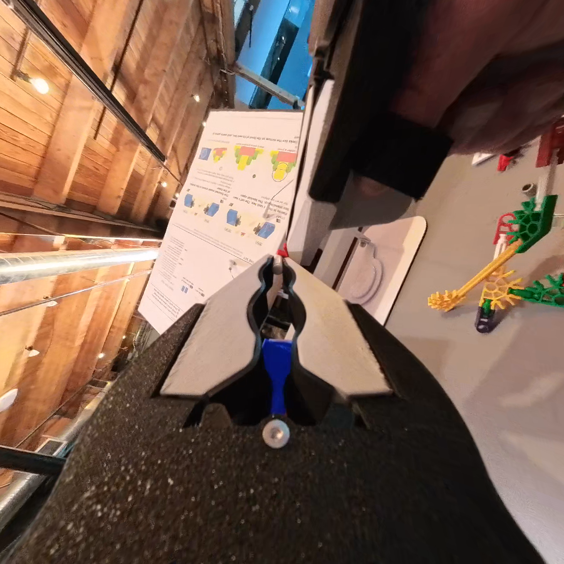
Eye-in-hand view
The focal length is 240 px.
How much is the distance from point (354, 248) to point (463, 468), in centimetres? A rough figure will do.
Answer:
48
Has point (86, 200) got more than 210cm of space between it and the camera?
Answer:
yes
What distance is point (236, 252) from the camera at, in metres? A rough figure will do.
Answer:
0.38
